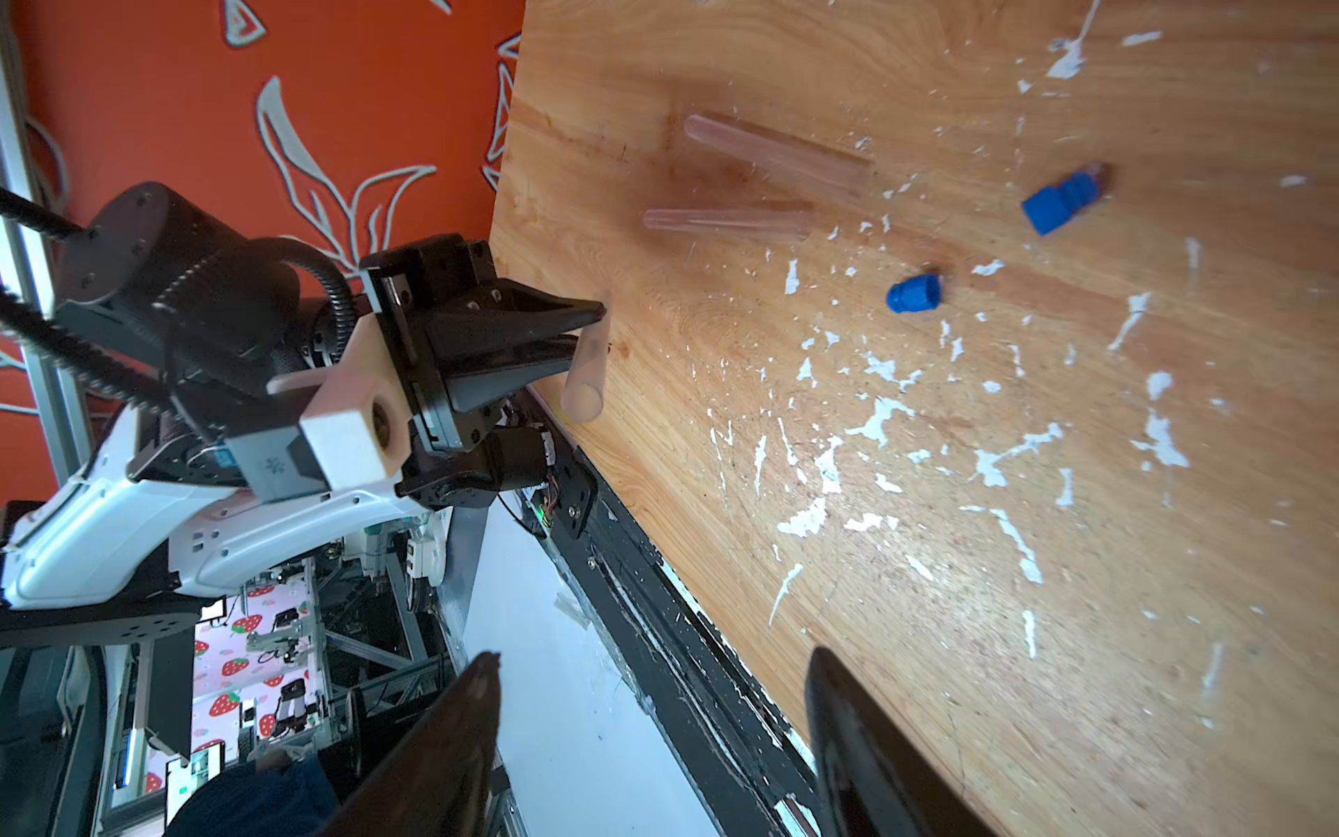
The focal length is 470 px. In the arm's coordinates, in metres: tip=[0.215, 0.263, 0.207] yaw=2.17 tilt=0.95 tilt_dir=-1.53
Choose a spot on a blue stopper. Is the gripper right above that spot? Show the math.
Blue stopper: pixel (913, 294)
Where the gripper would land: (973, 522)
Error right in the image ≈ -0.021 m
Error up in the image ≈ 0.100 m
Image right, in the arm's axes = (cos(yaw), sin(yaw)) = (cos(2.17), sin(2.17)) = (-0.564, 0.826)
Image up, in the arm's axes = (-sin(yaw), cos(yaw)) = (-0.826, -0.564)
Move = error right × image right + error up × image up = -0.021 × (-0.564, 0.826) + 0.100 × (-0.826, -0.564) = (-0.071, -0.074) m
Target = tip + move = (0.215, 0.263) + (-0.071, -0.074) = (0.144, 0.189) m
Length of the move = √((-0.071)² + (-0.074)²) = 0.103 m
Lined up (within 0.02 m)? 0.103 ≥ 0.02, so no
